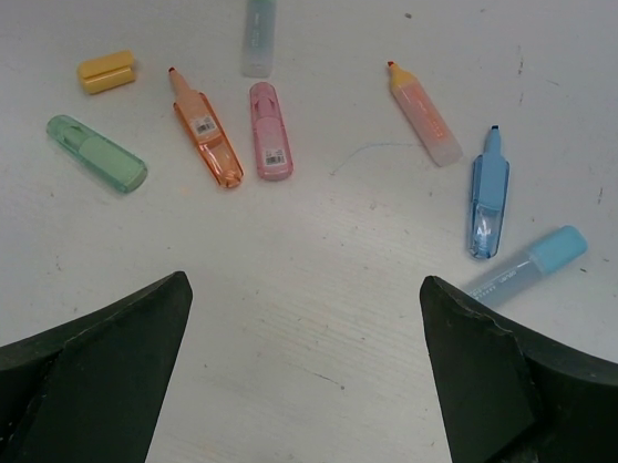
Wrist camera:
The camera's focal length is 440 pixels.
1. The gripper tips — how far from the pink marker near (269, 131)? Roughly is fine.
8 inches.
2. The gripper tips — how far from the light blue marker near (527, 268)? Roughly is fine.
9 inches.
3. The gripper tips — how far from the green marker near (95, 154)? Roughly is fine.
9 inches.
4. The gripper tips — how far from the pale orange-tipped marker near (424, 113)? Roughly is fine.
10 inches.
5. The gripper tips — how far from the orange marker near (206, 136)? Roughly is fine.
8 inches.
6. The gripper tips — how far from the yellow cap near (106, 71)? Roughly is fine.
11 inches.
